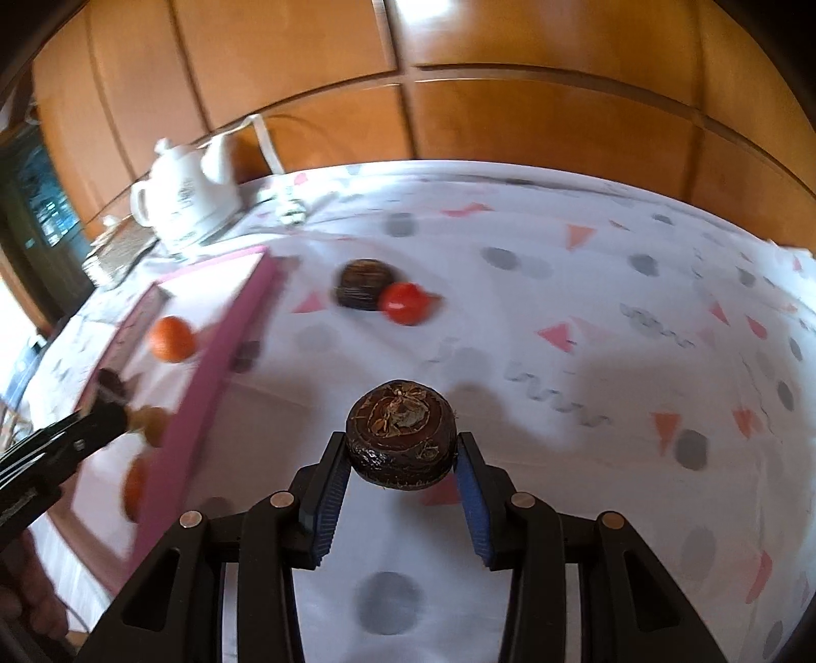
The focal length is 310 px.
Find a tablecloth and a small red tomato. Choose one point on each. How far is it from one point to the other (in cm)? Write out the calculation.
Tablecloth: at (587, 316), depth ≈ 19.0 cm
Small red tomato: at (406, 304), depth ≈ 19.8 cm
Difference in the image plane ≈ 12.7 cm
Depth difference = 19.8 − 19.0 = 0.8 cm
Distance = √(difference in the image plane² + depth difference²) = √(12.7² + 0.8²) = 12.7 cm
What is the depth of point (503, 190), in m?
0.305
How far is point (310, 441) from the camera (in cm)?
16.2
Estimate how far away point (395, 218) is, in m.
0.269
